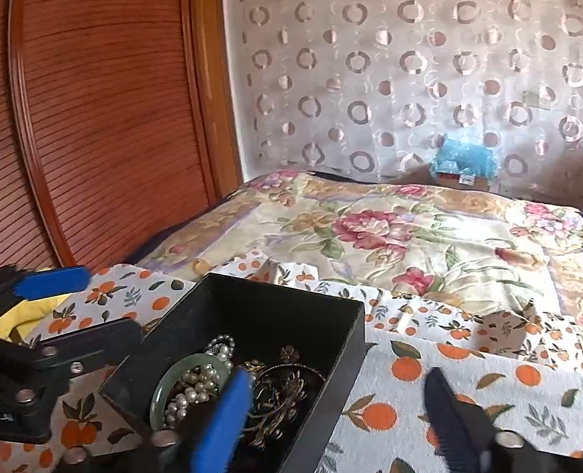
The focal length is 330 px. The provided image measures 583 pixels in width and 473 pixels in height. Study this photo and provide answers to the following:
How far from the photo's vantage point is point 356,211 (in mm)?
1162

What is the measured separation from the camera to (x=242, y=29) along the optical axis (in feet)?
6.261

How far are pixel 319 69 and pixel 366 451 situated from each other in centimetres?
206.4

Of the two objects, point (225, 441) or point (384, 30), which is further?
point (384, 30)

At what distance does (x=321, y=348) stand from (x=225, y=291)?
0.085 meters

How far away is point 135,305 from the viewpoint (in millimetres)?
331

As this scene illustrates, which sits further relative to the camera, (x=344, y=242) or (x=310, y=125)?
(x=310, y=125)

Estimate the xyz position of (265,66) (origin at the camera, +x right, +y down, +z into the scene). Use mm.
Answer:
(-203, -1141, 1981)

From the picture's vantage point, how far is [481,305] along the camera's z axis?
2.046 feet

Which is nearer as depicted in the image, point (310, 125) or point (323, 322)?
point (323, 322)

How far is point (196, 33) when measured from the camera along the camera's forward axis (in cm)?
110.8

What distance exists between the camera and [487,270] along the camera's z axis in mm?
738

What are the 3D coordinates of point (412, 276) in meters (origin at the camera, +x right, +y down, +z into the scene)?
(0.295, 0.093, 0.760)

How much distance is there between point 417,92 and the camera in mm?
1671

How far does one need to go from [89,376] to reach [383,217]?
1.000 m

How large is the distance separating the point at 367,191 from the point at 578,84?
141.1cm

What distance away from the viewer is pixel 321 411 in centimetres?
14.6

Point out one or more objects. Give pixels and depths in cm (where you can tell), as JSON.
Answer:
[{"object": "green bangle", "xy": [163, 391]}, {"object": "black open box", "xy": [285, 306], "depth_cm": 22.2}, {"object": "pearl string", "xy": [195, 391]}, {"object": "wooden wardrobe", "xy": [73, 120]}, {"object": "floral quilt", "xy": [392, 231], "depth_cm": 98.2}]
